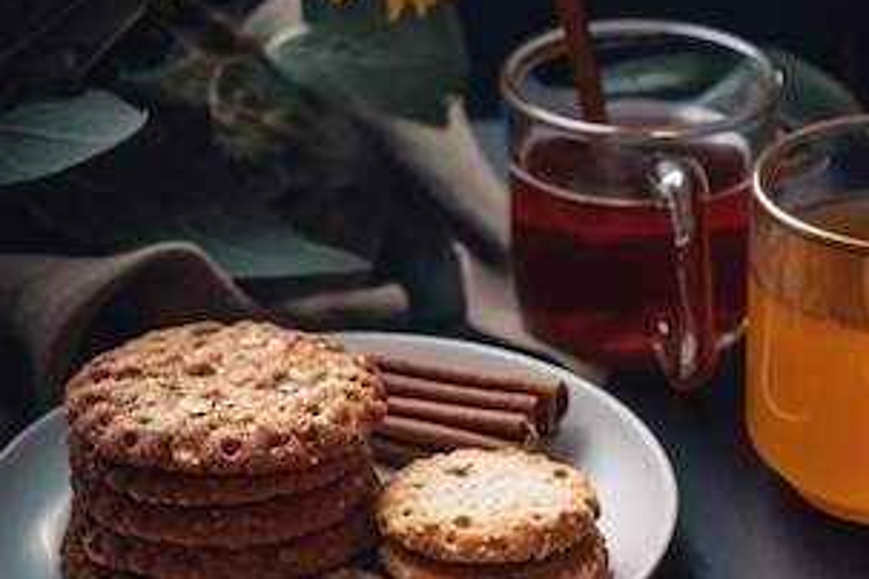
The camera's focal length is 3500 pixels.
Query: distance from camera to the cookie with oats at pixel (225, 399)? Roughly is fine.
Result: 96 cm or so.
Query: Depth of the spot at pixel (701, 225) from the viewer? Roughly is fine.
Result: Close to 105 cm.
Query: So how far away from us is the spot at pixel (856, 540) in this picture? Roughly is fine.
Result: It's 102 cm away.
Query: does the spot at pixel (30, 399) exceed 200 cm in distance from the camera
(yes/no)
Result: no
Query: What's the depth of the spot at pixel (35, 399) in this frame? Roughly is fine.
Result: Its depth is about 106 cm.
